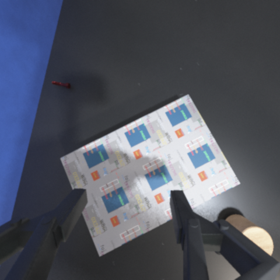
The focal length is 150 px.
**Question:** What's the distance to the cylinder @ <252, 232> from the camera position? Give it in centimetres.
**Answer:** 15.0 centimetres

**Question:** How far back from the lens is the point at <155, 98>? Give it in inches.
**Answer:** 8.7 inches

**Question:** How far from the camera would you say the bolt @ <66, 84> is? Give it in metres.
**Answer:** 0.232 metres

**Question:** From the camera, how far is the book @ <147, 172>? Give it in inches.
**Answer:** 6.9 inches

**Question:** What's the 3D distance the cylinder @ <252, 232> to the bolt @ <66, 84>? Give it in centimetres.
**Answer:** 30.5 centimetres

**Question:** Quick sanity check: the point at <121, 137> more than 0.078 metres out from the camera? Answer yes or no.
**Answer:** Yes

